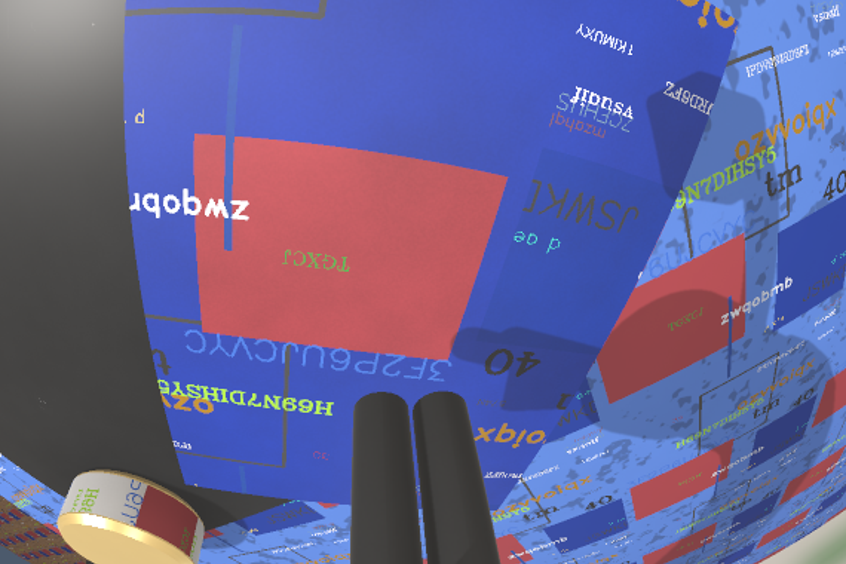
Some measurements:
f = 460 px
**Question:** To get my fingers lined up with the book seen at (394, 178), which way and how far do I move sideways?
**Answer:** 0.3 centimetres to the left

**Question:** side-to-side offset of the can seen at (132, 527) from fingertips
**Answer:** 12.7 centimetres to the left

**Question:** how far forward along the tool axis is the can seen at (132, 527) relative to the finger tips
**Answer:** 2.2 centimetres

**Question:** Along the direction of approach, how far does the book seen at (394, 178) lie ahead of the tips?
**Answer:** 3.3 centimetres

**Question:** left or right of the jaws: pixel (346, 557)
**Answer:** Left

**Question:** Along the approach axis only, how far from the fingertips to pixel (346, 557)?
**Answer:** 6.1 centimetres

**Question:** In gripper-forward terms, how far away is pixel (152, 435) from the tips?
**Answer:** 5.1 centimetres

